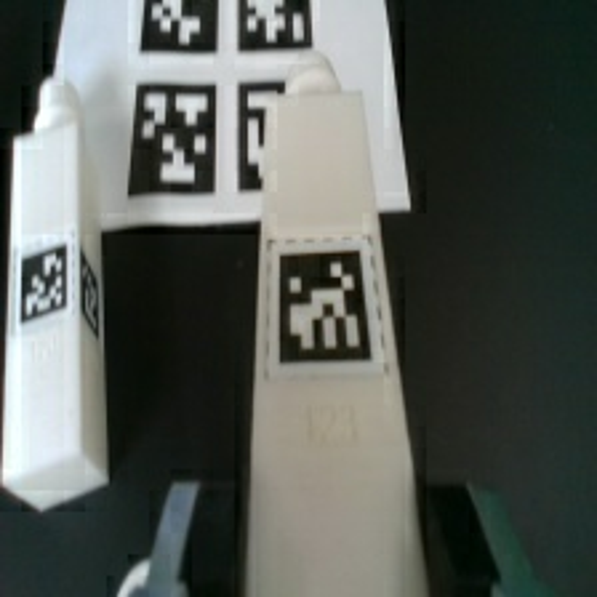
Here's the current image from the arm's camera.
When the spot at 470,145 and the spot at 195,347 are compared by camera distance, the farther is the spot at 470,145.
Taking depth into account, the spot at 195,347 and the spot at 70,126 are 8.8 cm apart.
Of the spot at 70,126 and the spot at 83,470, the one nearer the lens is the spot at 83,470.
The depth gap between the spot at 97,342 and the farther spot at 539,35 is 7.8 cm.
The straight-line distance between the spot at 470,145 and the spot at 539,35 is 7.9 cm.
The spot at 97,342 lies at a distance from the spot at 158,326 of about 2.8 cm.
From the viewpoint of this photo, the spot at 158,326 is 21.6 cm away.
